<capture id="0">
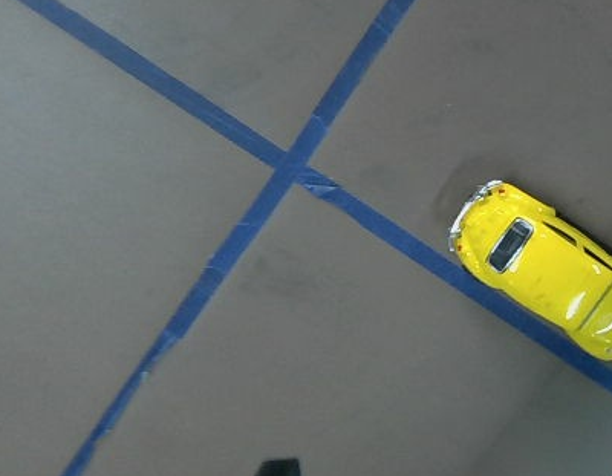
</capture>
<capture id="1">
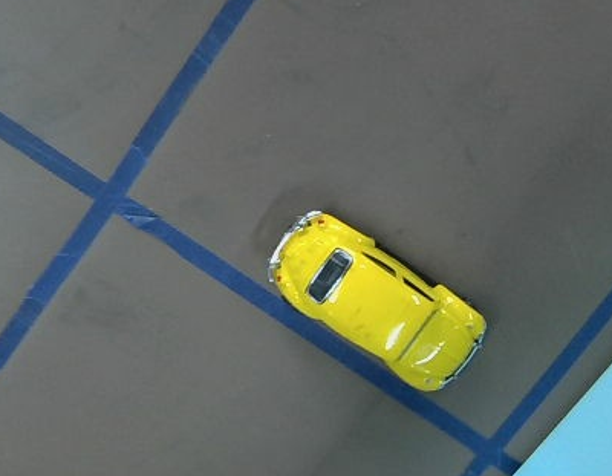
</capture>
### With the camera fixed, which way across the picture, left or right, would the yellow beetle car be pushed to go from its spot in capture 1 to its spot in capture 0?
Right

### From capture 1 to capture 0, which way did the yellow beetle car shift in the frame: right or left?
Right

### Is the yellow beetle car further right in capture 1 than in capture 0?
No

